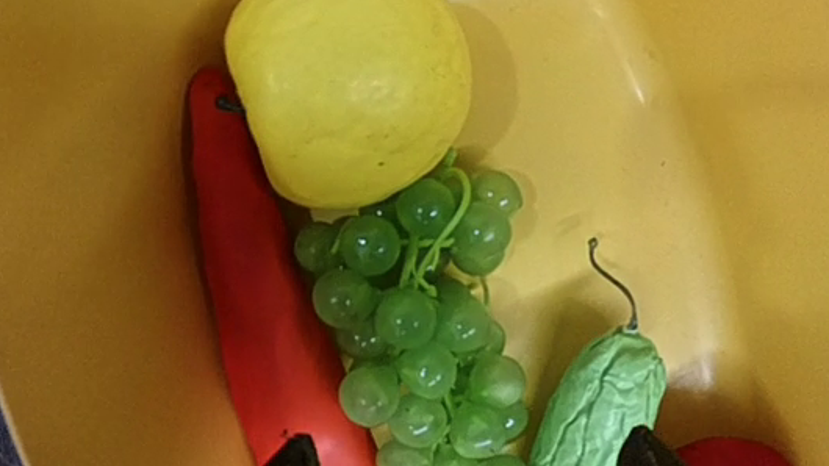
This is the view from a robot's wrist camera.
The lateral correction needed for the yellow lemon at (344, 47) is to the left.
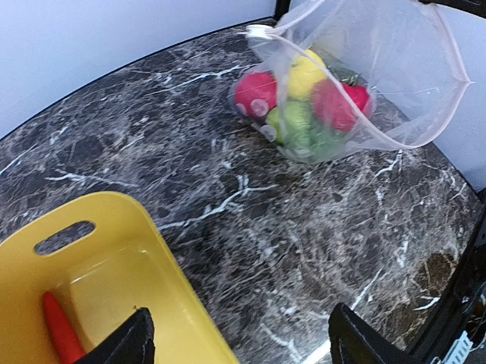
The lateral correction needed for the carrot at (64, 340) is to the left.
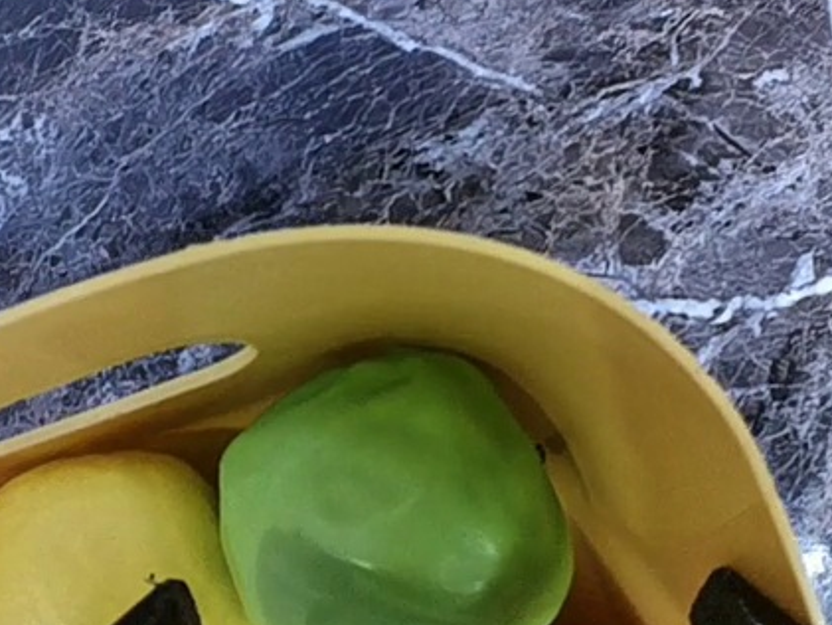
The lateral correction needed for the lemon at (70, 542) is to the left.
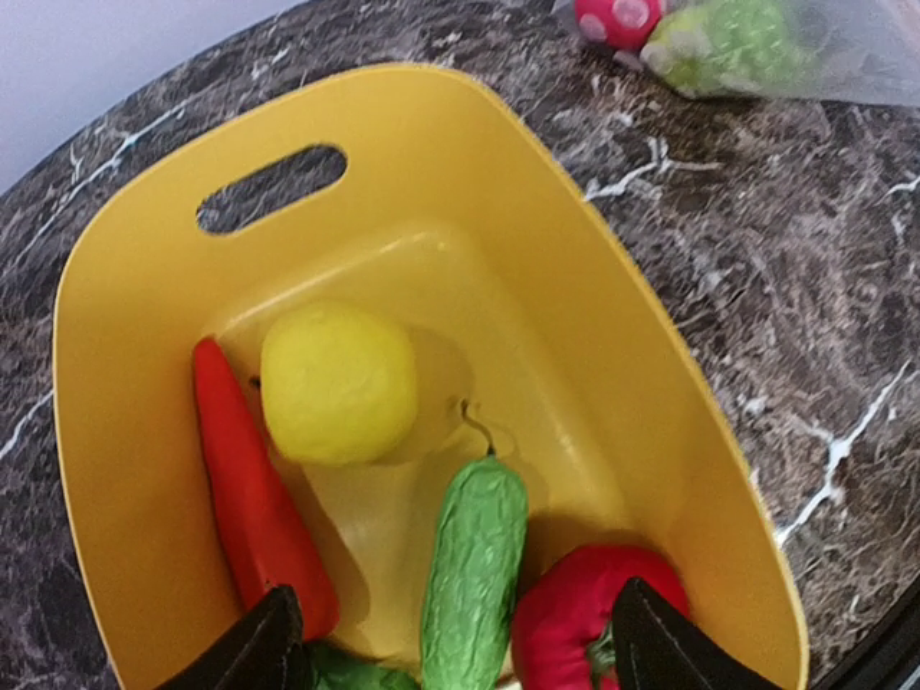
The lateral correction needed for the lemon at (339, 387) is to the left.
